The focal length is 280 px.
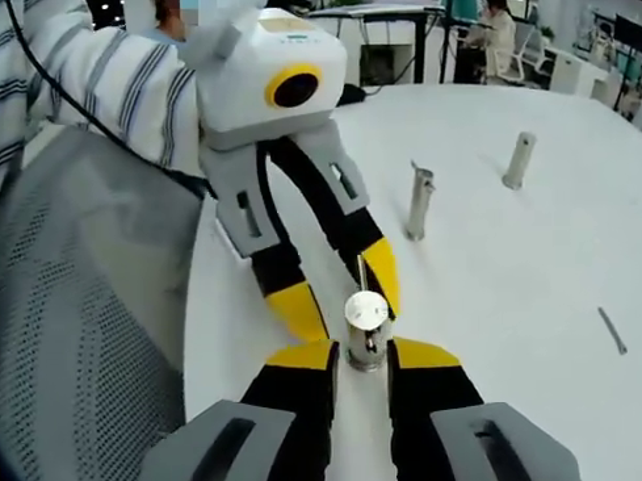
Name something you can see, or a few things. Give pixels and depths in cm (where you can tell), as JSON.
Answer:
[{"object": "pin", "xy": [365, 329], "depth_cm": 11.0}, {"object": "mesh chair", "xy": [66, 333]}]

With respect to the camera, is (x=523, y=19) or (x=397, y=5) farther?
(x=523, y=19)

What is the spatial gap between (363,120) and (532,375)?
1.255ft

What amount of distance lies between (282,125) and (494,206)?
0.22m

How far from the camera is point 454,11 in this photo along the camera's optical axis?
115.8cm

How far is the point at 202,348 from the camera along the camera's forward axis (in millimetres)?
178

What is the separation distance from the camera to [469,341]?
15.8cm

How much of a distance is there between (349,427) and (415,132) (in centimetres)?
35.7

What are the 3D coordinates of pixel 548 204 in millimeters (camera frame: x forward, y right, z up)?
(228, 246, 35)

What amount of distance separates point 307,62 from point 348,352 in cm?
16.0

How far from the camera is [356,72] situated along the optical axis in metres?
1.66

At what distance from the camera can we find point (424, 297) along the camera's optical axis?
186mm

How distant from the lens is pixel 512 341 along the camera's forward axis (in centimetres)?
14.9

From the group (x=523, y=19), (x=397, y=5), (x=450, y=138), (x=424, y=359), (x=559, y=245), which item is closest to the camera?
(x=424, y=359)

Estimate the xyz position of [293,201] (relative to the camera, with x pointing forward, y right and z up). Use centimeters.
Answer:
(27.3, -2.7, 3.8)

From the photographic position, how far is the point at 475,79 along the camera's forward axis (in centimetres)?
174.0

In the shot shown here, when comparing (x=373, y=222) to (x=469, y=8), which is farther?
(x=469, y=8)

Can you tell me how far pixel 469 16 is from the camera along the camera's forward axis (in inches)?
43.93
